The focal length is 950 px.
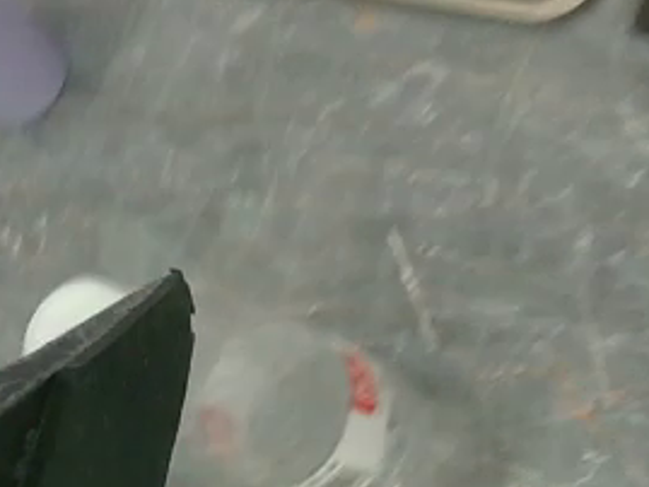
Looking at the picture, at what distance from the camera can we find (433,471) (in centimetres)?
44.2

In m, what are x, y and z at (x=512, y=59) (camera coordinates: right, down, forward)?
(0.102, -0.100, 0.498)

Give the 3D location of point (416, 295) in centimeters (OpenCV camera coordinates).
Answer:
(4.7, 2.6, 47.5)

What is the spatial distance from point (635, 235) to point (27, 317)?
1.121ft

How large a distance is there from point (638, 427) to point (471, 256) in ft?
0.381

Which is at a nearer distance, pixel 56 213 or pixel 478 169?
pixel 478 169

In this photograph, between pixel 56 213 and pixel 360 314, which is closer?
pixel 360 314

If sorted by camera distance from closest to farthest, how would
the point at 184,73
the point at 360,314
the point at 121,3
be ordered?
the point at 360,314
the point at 184,73
the point at 121,3

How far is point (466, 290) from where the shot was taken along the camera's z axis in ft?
1.526

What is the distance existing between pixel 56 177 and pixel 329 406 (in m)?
0.311

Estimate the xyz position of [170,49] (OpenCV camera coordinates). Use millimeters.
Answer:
(-94, -121, 596)

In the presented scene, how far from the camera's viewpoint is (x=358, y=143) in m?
0.519

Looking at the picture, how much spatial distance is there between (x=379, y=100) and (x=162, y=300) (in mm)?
394

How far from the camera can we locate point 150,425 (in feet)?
0.449

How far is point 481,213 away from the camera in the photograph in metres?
0.475

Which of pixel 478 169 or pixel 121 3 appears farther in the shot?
pixel 121 3

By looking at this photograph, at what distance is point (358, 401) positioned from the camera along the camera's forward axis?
0.361 meters

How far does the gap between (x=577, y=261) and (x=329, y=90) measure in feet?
0.585

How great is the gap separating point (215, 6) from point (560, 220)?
266 mm

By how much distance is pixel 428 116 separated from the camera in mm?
507

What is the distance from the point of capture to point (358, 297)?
487 millimetres

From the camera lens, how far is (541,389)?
43.4 centimetres

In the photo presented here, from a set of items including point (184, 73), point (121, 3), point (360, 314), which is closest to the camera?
point (360, 314)
